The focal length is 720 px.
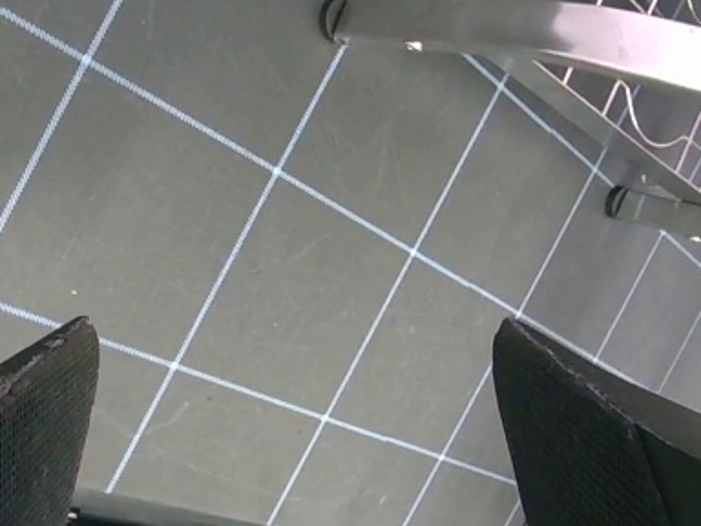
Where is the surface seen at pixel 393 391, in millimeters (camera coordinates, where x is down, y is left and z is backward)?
(78, -25, -438)

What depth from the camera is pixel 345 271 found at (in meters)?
0.391

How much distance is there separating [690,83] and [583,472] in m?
0.154

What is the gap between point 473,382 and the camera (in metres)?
0.476

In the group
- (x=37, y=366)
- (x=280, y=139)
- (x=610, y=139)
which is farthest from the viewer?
(x=610, y=139)

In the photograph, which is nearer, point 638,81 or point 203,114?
point 638,81

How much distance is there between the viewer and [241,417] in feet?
1.247

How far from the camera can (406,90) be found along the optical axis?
380 millimetres

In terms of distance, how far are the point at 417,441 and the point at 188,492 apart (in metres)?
0.155

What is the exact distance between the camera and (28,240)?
29.3cm

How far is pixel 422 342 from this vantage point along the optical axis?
1.442 feet

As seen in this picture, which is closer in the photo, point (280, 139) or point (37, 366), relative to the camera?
point (37, 366)

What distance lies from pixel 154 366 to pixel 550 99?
23.2 cm

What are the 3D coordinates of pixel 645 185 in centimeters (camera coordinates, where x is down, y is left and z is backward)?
(-5.3, -20.0, -49.7)

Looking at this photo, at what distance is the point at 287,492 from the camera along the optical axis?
0.413 metres

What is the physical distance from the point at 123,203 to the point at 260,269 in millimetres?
79

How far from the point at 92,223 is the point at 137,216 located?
0.067ft

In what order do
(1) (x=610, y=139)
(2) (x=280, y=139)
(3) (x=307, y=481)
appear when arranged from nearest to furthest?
(2) (x=280, y=139) < (1) (x=610, y=139) < (3) (x=307, y=481)

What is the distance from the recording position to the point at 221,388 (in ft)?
1.207

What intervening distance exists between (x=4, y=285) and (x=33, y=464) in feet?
0.674

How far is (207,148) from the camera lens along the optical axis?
32.7 cm

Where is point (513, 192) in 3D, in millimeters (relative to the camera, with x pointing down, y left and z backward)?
(-43, -100, -447)

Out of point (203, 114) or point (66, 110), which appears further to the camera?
point (203, 114)
